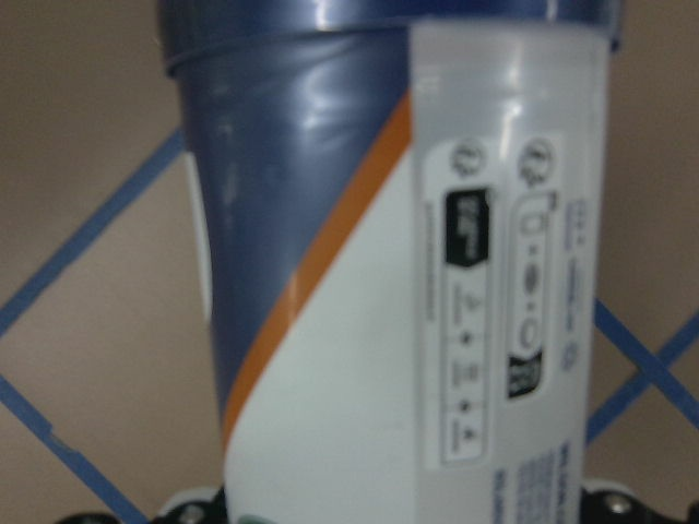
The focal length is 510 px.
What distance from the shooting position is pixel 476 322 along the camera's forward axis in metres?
0.088

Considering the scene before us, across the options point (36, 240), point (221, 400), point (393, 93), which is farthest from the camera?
point (36, 240)

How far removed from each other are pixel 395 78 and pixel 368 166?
14mm

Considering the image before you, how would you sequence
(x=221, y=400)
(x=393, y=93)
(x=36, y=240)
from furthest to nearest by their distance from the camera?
(x=36, y=240) → (x=221, y=400) → (x=393, y=93)

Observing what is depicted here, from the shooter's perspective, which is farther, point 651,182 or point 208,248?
point 651,182

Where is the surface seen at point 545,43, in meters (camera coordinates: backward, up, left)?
(-0.087, 0.038, -0.033)

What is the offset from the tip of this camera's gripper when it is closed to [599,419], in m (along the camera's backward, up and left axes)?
(-0.104, -0.024, -0.118)

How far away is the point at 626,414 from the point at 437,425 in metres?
0.225

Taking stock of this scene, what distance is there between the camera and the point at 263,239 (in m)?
0.087

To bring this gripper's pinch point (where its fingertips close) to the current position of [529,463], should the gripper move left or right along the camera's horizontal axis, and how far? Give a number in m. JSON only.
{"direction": "right", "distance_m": 0.023}

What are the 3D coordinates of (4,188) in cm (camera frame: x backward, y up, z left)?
(-25.4, 3.8, 17.4)

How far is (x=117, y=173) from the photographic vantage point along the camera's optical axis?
255 millimetres

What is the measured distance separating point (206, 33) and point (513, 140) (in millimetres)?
54

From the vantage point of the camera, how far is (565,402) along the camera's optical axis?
0.109 meters

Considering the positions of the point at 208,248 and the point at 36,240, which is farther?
the point at 36,240

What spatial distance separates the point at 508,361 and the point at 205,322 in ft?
0.640

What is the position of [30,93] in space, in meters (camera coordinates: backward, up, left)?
(-0.253, 0.086, 0.161)

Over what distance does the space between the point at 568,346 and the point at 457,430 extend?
0.117 feet

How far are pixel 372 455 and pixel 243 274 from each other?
0.130 feet

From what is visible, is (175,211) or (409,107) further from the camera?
(175,211)

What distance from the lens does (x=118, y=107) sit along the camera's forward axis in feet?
0.835

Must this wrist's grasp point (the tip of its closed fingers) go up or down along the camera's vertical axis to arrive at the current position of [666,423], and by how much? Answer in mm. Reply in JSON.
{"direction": "down", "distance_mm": 27}

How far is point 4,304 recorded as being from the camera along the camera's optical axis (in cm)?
25.5

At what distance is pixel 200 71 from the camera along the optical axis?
8.8 centimetres

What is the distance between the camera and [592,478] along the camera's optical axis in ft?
0.876

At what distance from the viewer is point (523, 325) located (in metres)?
0.093

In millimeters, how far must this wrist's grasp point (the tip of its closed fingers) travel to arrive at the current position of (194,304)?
138
